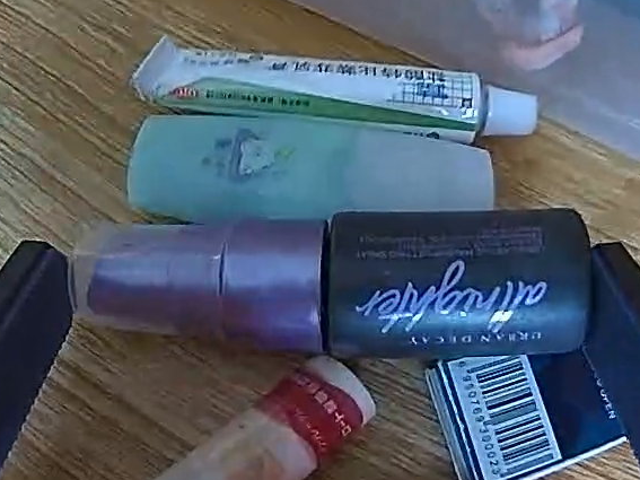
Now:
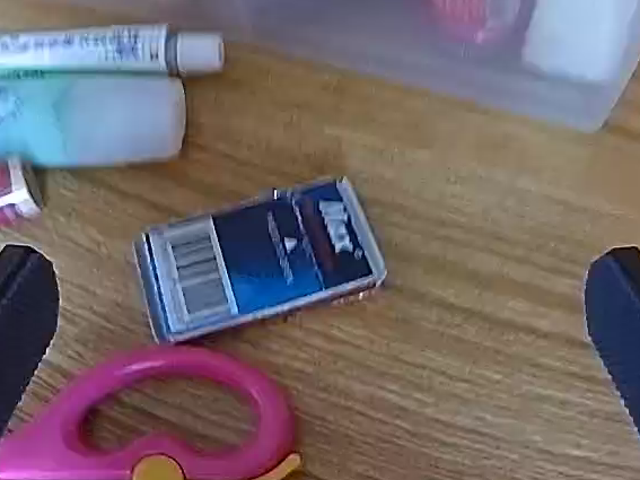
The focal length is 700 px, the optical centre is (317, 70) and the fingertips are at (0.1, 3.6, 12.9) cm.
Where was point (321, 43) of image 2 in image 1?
[612, 120]
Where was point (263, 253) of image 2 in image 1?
[586, 393]
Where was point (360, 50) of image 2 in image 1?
out of view
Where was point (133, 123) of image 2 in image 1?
[440, 205]
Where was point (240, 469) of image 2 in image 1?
out of view
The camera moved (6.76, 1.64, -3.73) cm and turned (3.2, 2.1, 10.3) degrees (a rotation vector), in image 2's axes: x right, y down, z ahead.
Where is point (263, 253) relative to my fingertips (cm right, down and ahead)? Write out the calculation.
In image 1: (586, 393)
Lens distortion: too large to triangulate
Depth by eye ~ 14.7 cm
Right of the camera ~ -1.2 cm
Down from the camera ~ 4.0 cm
From the fingertips = (right, down, depth) - fingertips = (-1.2, 4.0, 14.7) - (0.1, 3.6, 12.9) = (-1.3, 0.4, 1.8) cm
Would closing now pinch that exact spot? no
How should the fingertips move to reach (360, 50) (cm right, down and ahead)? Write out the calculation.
In image 1: out of view, so can't triangulate
Depth by eye ~ 17.9 cm
Right of the camera = (x - centre x) * depth / focal length = (360 - 317) * 17.9 / 700 = 1.1 cm
Down from the camera = (y - centre y) * depth / focal length = (50 - 70) * 17.9 / 700 = -0.5 cm
From the fingertips = (right, down, depth) - fingertips = (1.1, -0.5, 17.9) - (0.1, 3.6, 12.9) = (1.0, -4.1, 5.0) cm
Would closing now pinch that exact spot? no
